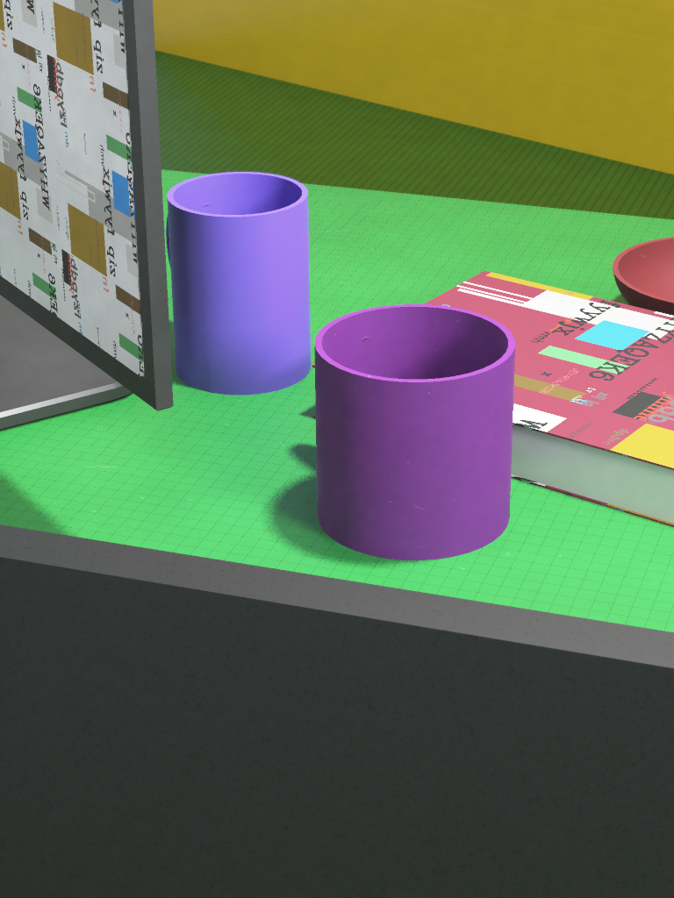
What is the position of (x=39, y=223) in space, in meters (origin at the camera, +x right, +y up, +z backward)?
(-0.131, 0.100, -0.864)

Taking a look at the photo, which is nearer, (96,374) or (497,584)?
(497,584)

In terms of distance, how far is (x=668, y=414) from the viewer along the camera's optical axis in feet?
3.01

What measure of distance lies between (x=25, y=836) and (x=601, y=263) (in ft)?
2.02

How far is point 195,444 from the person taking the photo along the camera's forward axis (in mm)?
961

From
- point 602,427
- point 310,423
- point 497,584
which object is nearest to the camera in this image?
point 497,584

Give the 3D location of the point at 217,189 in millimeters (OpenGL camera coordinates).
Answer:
(-63, 137, -1034)

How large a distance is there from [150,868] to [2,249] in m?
0.35

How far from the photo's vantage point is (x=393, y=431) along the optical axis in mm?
828

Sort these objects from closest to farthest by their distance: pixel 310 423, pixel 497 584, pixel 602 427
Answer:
pixel 497 584 → pixel 602 427 → pixel 310 423

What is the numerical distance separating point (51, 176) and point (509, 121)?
3.85 meters

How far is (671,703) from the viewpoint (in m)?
0.58

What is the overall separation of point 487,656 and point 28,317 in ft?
1.82

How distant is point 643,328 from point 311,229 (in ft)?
0.98

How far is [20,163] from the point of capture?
0.87 metres

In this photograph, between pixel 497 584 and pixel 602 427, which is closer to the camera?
pixel 497 584

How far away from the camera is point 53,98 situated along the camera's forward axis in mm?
818

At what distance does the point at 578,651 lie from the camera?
22.89 inches

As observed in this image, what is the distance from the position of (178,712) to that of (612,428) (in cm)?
33.4

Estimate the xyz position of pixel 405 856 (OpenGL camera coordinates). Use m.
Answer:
(0.022, -0.132, -0.635)

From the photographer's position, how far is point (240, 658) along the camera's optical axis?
0.62 meters

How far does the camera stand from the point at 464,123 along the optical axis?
4697 mm
